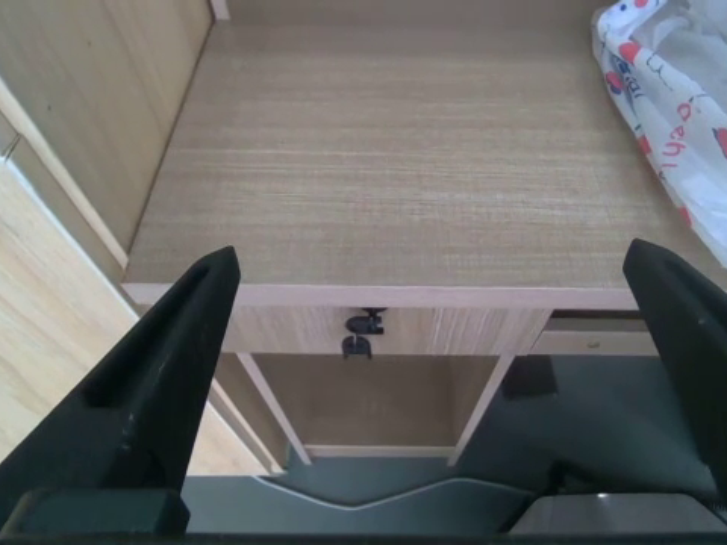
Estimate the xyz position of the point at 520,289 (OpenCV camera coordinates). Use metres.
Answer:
(0.107, 0.012, 0.333)

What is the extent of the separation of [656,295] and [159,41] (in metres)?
0.415

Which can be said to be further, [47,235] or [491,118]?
[491,118]

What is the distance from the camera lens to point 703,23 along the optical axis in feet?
1.563

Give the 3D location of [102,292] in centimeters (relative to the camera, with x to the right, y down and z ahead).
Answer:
(-18.3, 1.5, 35.8)

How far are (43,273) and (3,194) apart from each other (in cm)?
7.7

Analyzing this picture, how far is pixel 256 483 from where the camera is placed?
91.9 centimetres

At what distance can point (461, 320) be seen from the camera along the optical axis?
1.329ft

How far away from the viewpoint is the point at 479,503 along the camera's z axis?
0.887 metres

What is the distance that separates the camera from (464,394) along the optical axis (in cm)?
72.2

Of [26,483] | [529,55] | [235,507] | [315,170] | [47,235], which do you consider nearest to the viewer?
[26,483]

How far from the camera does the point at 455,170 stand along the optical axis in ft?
1.295

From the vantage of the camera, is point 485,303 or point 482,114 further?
point 482,114

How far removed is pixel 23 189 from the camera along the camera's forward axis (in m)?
0.276

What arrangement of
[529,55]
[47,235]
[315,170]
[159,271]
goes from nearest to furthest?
1. [47,235]
2. [159,271]
3. [315,170]
4. [529,55]

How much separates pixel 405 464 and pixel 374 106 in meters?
0.705

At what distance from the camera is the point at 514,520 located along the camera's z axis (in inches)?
34.37

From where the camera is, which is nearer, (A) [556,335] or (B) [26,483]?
(B) [26,483]

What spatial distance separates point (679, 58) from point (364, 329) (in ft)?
1.315

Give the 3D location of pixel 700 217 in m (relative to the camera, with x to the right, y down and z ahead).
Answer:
(0.226, -0.037, 0.323)

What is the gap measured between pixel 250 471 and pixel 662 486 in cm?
75.2

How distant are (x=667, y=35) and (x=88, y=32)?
0.504m

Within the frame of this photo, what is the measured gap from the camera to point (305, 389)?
0.883 meters
